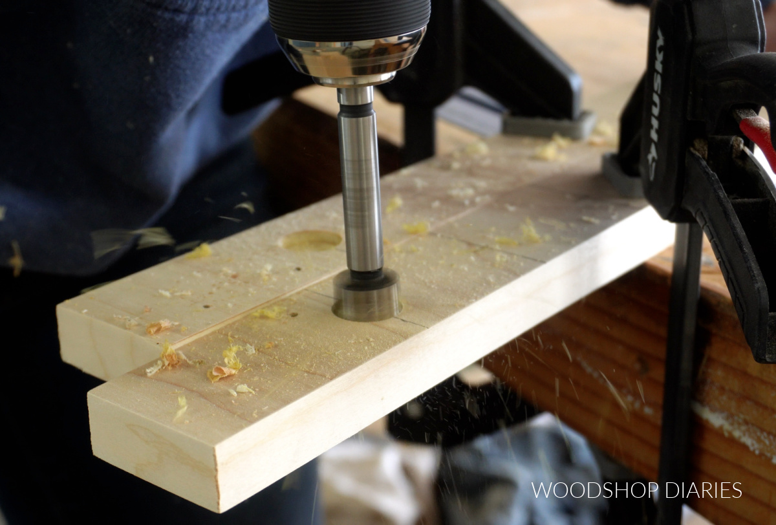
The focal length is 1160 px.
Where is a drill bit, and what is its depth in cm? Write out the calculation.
Location: (363, 214)
Endpoints: (354, 88), (368, 319)
Apparent size = √((368 - 354)² + (319 - 88)²) = 231 px
Actual size ≈ 6.4 cm
Depth = focal length · actual size / apparent size = 1160 · 6.4 / 231 = 32.1 cm
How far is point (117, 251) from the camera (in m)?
0.437
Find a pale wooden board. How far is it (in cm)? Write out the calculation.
Location: (327, 346)
Endpoints: (94, 421), (639, 202)
Apparent size = √((639 - 94)² + (421 - 202)²) = 587 px
Actual size ≈ 17.6 cm
Depth = focal length · actual size / apparent size = 1160 · 17.6 / 587 = 34.8 cm
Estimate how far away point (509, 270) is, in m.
0.361
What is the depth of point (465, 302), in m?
0.344
